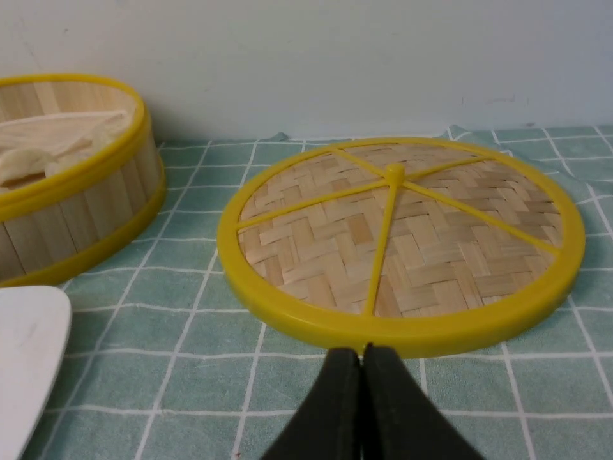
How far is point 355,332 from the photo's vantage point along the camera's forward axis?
31.7cm

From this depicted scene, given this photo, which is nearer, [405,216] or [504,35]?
[405,216]

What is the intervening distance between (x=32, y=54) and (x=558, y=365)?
516 mm

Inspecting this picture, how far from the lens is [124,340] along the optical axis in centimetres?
35.3

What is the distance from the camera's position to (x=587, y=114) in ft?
1.744

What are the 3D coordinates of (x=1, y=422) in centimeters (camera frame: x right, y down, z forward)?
(-15.6, 9.9, 30.6)

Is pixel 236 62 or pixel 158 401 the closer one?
pixel 158 401

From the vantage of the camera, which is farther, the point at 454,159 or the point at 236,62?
the point at 236,62

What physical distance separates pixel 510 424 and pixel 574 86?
1.184 feet

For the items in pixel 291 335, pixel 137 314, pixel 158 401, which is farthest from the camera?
pixel 137 314

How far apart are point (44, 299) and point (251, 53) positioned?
285mm

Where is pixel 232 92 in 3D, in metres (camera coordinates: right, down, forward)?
(-0.069, -0.129, 0.553)

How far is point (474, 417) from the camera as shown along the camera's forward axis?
28.1 centimetres

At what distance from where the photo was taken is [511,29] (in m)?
0.495

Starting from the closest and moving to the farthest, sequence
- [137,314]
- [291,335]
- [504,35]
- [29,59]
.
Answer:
1. [291,335]
2. [137,314]
3. [504,35]
4. [29,59]

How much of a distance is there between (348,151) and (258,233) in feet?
0.425

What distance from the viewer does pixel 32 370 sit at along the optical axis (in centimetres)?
33.3

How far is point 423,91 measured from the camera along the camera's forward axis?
1.750 ft

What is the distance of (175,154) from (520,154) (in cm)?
31.7

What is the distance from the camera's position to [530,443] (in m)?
0.266

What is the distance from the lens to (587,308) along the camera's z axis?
334mm

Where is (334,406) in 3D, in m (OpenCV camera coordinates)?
(0.004, 0.027, 0.090)

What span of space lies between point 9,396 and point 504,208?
12.50 inches
